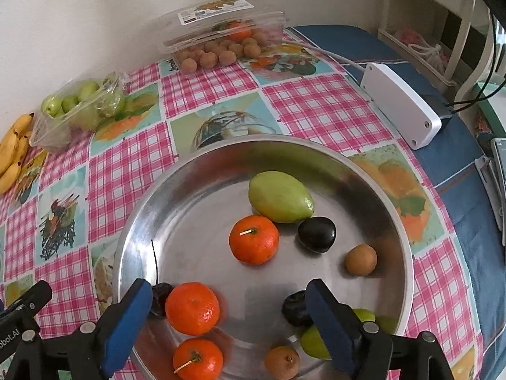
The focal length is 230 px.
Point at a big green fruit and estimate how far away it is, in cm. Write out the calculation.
Pixel: (280, 196)
Edges: (248, 197), (312, 197)
Size in pixels = 312 - 248 = 64 px
True size ~ 4.8 cm
Depth = focal length * true size / size in pixels = 230 * 4.8 / 64 = 17.2 cm
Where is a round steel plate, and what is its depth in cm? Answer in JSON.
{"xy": [338, 183], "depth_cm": 17.0}
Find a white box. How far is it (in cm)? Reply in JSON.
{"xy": [401, 105], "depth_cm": 17.1}
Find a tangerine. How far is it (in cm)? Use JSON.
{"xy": [192, 313], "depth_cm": 14.3}
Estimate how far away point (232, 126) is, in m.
0.230
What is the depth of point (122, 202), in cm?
22.5
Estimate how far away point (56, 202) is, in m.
0.251
